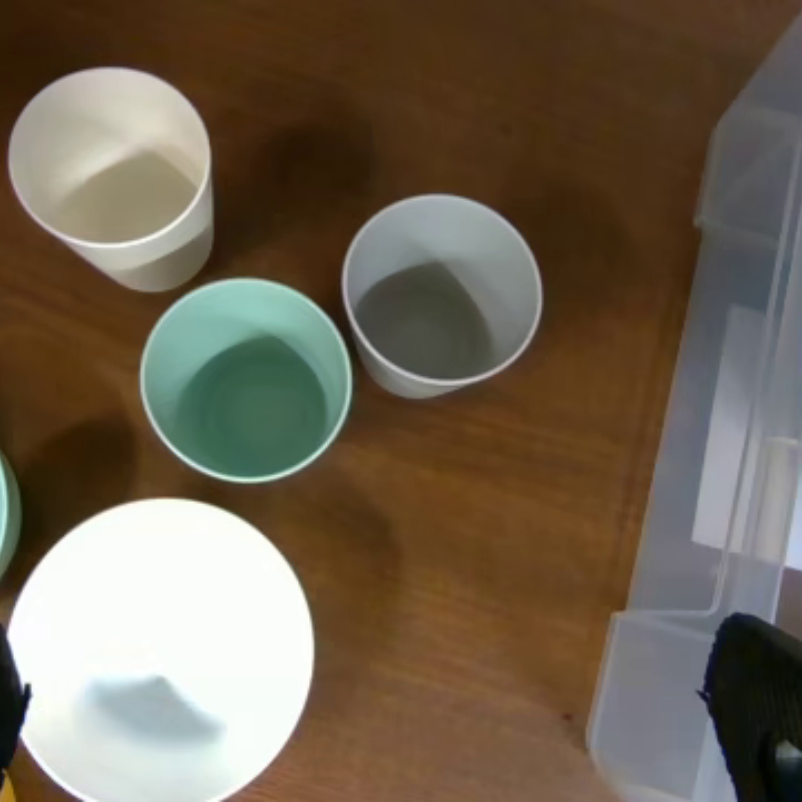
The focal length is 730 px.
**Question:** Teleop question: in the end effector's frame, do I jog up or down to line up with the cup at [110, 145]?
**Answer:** It's up.

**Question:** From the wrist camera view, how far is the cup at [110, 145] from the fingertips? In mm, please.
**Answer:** About 297 millimeters from the cup at [110, 145].

